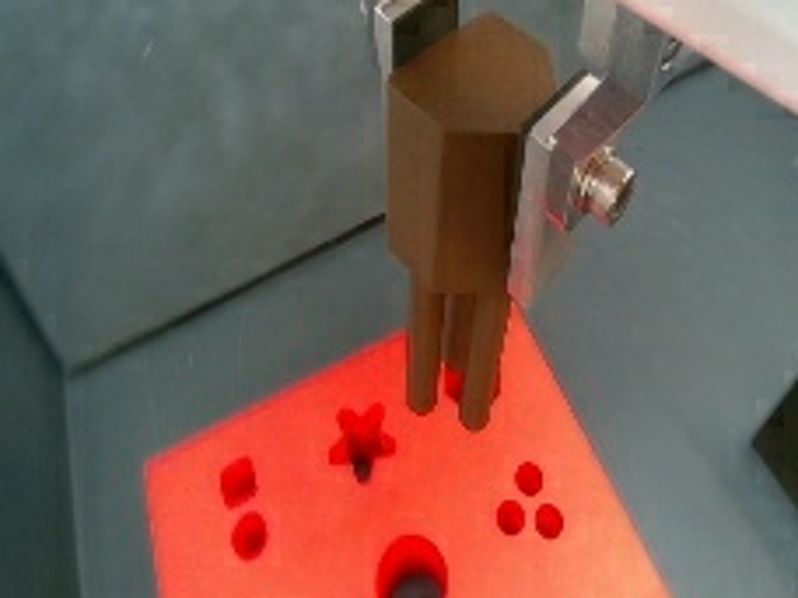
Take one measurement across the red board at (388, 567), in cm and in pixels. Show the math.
Physical size ≈ 24.1 cm
Edge pixels: (163, 594), (639, 538)
Size in pixels = √((639 - 163)² + (594 - 538)²) = 479 px
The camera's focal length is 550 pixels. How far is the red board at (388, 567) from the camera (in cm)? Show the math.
Depth = focal length × physical size / size in pixels = 550 × 24.1 / 479 = 27.7 cm
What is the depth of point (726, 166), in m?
0.47
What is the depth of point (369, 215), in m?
0.44
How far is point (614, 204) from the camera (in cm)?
10.2
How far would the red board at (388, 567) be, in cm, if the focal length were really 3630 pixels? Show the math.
Depth = focal length × physical size / size in pixels = 3630 × 24.1 / 479 = 182.6 cm
